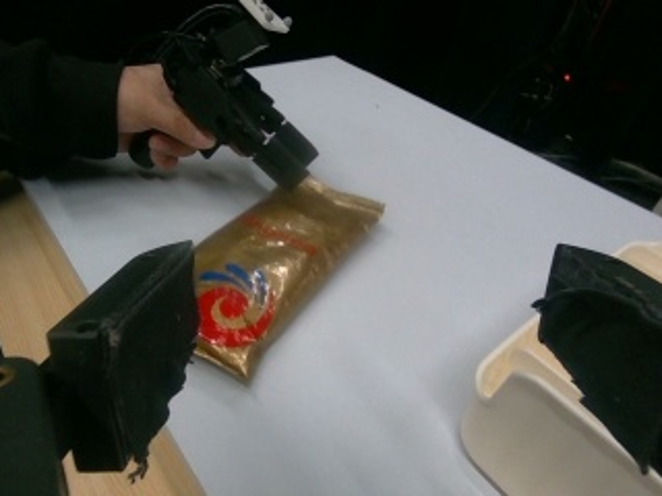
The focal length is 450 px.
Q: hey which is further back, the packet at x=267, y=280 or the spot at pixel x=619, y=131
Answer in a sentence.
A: Between the packet at x=267, y=280 and the spot at pixel x=619, y=131, the one lying at greater depth is the spot at pixel x=619, y=131.
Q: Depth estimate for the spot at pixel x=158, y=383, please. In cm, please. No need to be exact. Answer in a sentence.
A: The range from the camera to the spot at pixel x=158, y=383 is 8 cm.
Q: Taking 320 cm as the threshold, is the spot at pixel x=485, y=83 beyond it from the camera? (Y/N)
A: N.
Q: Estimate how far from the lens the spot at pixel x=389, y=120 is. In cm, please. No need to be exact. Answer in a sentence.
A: The photo places the spot at pixel x=389, y=120 at a depth of 57 cm.
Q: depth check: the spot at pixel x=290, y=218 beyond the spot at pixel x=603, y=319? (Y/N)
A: Y.
